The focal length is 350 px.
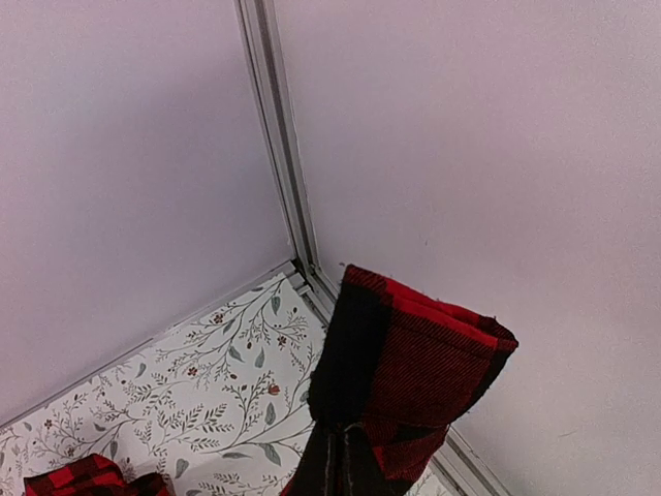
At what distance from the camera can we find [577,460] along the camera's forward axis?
18.8 cm

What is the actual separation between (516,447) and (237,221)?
1.423 ft

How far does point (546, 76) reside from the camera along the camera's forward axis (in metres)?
0.115

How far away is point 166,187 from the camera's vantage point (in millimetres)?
377

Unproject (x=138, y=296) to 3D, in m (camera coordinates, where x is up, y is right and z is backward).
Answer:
(-0.071, -0.275, -0.446)

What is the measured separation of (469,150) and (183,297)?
1.507ft

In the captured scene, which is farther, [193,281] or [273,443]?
[193,281]

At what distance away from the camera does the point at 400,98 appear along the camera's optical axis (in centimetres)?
20.6

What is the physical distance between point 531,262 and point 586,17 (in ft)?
0.424

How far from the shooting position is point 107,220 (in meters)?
0.351

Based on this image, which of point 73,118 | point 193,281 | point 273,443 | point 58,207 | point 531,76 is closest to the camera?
point 531,76

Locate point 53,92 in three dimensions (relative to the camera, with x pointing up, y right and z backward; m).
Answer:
(0.142, -0.258, -0.232)

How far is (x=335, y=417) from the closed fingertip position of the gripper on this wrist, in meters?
0.012

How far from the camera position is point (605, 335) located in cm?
14.1

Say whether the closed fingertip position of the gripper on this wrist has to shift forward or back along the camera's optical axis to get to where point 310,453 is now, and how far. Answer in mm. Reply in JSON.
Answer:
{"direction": "back", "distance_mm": 23}

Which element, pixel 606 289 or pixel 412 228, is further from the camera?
pixel 412 228

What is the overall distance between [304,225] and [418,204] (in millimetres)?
296

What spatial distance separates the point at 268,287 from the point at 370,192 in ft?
0.991

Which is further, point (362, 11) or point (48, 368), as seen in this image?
point (48, 368)

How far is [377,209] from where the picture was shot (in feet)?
1.008

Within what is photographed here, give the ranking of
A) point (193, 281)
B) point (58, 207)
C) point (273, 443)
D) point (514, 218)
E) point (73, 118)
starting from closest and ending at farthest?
point (514, 218)
point (73, 118)
point (58, 207)
point (273, 443)
point (193, 281)

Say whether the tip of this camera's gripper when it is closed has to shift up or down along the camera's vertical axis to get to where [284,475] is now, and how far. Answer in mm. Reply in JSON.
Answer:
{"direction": "down", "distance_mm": 233}

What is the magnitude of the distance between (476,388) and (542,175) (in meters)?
0.111

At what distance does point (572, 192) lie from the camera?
0.433 ft

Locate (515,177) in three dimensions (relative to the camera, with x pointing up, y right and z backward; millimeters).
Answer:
(35, 92, -159)

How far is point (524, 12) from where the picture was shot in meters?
0.108

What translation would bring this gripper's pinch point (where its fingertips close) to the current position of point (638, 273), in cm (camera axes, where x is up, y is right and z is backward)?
(4.1, 13.2, -1.9)
